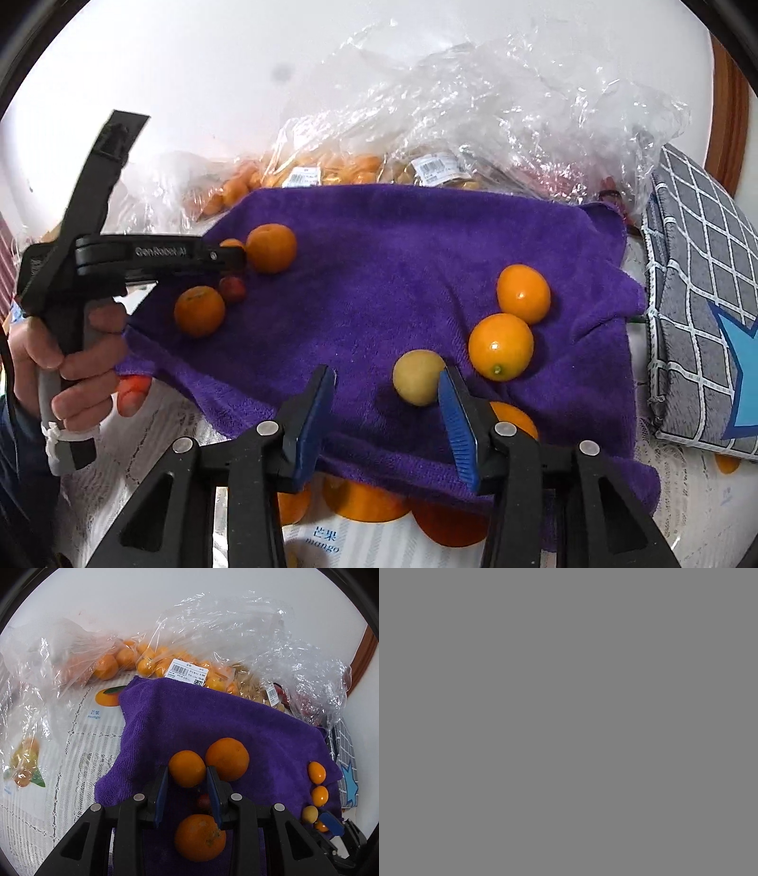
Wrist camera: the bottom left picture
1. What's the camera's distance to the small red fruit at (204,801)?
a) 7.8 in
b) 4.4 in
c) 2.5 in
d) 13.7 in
b
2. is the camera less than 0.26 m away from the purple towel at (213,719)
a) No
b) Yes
b
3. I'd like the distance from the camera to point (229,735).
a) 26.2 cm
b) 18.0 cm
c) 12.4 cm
b
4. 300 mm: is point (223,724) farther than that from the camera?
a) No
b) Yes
a
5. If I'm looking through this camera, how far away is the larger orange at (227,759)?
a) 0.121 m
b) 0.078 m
a
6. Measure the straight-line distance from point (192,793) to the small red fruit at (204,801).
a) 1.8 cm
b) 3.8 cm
a
